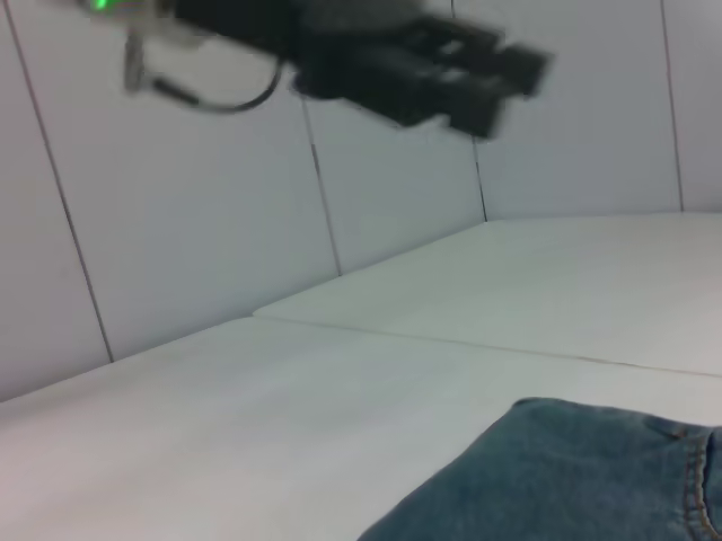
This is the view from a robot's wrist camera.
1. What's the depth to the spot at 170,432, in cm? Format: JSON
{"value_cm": 61.2}
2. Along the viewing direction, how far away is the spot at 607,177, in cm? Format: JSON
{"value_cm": 114.6}
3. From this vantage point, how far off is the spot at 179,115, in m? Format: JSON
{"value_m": 0.925}
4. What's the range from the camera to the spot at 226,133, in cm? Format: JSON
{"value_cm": 97.0}
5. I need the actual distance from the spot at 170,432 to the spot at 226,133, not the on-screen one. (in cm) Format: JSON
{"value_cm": 49.4}
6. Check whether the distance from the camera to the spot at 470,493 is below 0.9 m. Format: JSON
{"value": true}
